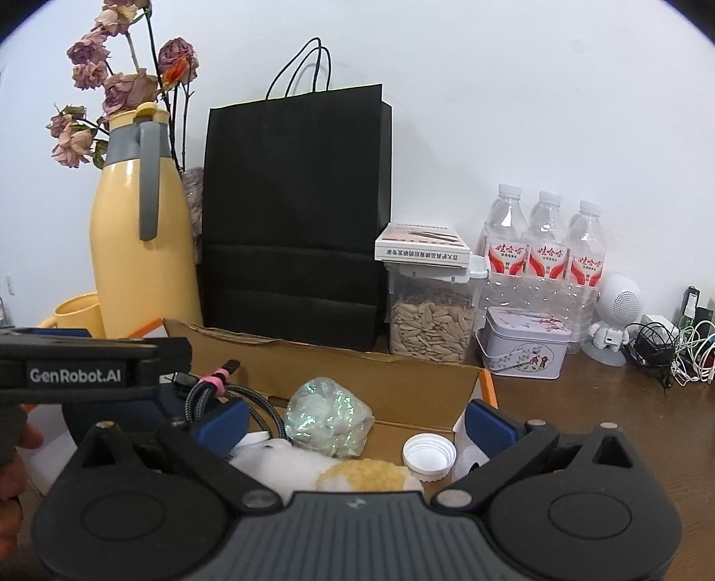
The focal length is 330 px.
Q1. Need depth of the point at (338, 524) from the camera. (Unit: centimeters) Leave out the unit.
A1. 4.9

Q2. Need depth of the point at (229, 502) from the camera. (Unit: centimeters) Leave out the unit.
A2. 5.4

Q3. Need depth of the point at (424, 339) from the camera. (Unit: centimeters) Leave out the unit.
A3. 39.2

Q4. Need depth of the point at (187, 250) from the camera. (Unit: centimeters) Leave out the unit.
A4. 35.7

Q5. Need depth of the point at (390, 443) from the camera. (Unit: centimeters) Leave out the unit.
A5. 26.9

